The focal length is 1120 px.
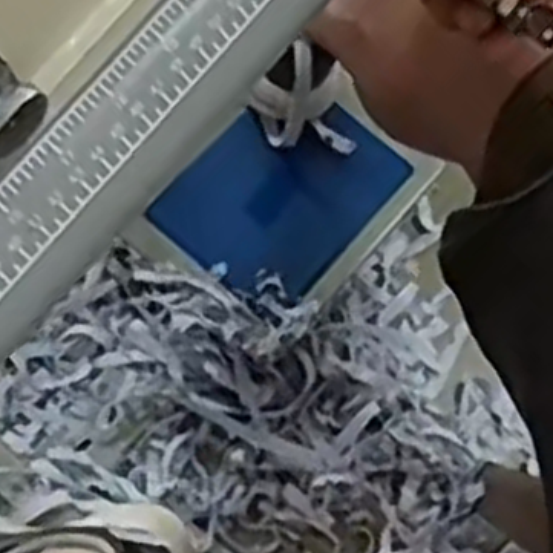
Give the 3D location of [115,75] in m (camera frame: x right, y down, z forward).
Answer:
(-0.053, -0.066, 0.365)

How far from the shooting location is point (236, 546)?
100.9 cm

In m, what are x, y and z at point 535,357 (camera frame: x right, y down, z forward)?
(0.128, 0.040, 0.547)

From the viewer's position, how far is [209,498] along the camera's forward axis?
1.017 metres

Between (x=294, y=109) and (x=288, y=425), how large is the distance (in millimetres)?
286

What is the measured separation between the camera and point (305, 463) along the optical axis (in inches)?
40.10

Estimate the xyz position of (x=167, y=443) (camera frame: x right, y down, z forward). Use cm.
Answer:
(-9.9, 15.2, 101.7)

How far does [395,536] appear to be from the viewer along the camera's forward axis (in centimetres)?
100.1

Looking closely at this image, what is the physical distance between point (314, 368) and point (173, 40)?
0.672 m

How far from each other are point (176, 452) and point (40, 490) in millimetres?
126

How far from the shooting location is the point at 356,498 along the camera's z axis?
1011 millimetres

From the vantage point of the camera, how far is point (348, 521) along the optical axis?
1.008 metres

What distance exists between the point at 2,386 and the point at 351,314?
12.99 inches

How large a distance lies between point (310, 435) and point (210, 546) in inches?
5.24

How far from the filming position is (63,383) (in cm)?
102.7

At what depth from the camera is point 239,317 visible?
3.257 ft

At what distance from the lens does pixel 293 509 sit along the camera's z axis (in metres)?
1.013

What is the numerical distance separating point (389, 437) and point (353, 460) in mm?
39
